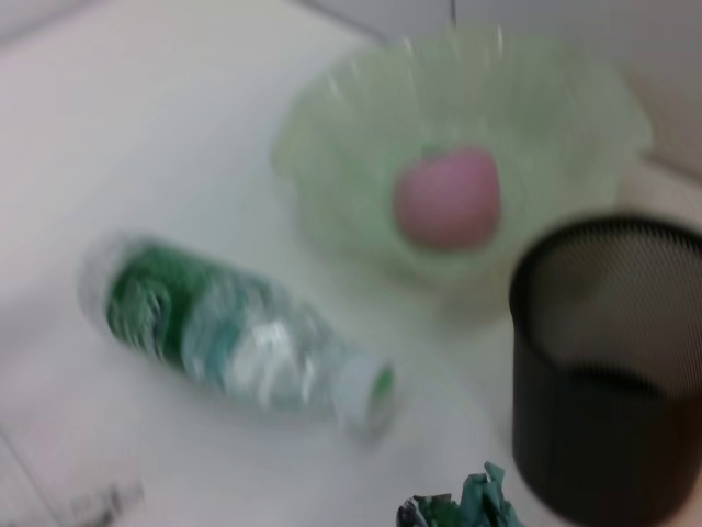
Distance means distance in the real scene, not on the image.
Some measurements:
straight-line distance the point at (x=262, y=82) to the point at (x=30, y=326) = 27.6 cm.
measured depth of the point at (x=562, y=75) = 42.5 cm.
distance camera to the point at (x=30, y=326) = 41.5 cm.
range delta the point at (x=202, y=186) minus the point at (x=325, y=430) = 15.2 cm.
the point at (x=262, y=82) depth estimate = 57.0 cm.
